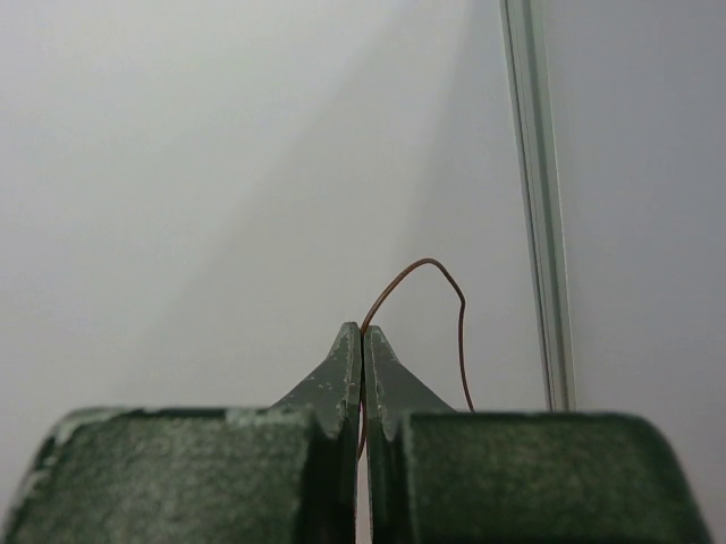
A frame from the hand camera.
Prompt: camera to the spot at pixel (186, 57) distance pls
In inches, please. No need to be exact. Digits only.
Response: 17

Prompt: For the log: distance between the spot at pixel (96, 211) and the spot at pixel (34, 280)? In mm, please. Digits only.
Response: 103

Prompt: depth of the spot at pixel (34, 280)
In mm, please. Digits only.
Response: 474

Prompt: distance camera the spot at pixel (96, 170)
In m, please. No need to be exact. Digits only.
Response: 0.46

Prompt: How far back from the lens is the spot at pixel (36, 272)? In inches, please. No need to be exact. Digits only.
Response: 19

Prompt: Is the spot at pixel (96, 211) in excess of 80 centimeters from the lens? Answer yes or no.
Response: No.

